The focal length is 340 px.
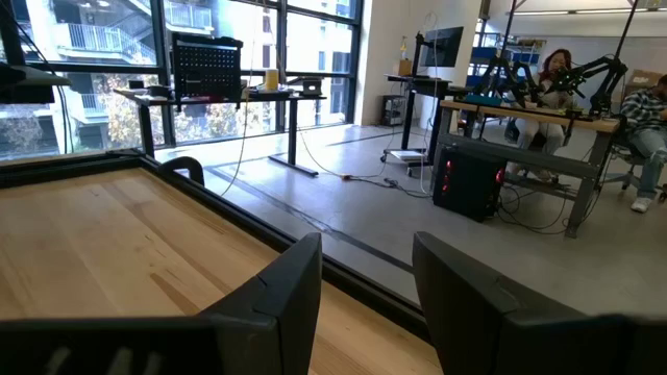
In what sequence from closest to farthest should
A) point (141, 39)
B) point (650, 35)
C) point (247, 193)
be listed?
point (247, 193)
point (141, 39)
point (650, 35)

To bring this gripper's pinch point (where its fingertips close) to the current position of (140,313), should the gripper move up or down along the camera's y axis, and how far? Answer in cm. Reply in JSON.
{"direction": "down", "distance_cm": 9.6}

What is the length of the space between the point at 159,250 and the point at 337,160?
2797 mm

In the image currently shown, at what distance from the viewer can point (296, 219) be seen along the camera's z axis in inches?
80.09

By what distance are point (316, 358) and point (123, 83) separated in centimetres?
313.4

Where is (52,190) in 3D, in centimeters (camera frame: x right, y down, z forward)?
(-46.2, 0.1, 54.3)

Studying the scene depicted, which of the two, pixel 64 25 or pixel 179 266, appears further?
pixel 64 25

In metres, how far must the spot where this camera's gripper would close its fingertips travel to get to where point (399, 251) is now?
1.756

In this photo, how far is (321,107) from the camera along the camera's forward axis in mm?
4289

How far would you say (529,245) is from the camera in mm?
2013

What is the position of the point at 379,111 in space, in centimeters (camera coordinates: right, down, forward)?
(58.4, -106.9, 467.5)

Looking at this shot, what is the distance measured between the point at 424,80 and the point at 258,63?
1.685 metres

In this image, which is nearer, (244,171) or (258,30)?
(244,171)

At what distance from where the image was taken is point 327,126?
441.5cm

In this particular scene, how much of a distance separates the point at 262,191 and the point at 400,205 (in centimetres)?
98.7

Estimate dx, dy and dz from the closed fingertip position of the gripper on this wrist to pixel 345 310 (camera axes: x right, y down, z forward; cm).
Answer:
(-0.2, 10.7, 24.1)

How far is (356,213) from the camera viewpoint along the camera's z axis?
7.289 feet

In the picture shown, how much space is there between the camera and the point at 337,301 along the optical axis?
0.361 meters

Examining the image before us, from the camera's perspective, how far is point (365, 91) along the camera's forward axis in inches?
173.85

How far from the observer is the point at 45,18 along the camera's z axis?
2316mm

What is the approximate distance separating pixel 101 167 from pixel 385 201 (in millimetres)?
2000

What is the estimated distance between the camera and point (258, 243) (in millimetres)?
462

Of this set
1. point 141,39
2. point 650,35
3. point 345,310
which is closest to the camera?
point 345,310

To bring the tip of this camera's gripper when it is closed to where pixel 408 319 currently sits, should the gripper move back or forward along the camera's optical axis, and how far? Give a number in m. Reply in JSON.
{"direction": "forward", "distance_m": 0.229}

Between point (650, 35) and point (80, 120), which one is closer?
point (80, 120)

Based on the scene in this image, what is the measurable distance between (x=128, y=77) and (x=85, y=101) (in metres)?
0.368

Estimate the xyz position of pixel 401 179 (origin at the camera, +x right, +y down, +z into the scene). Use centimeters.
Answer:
(57.0, -8.7, 301.4)
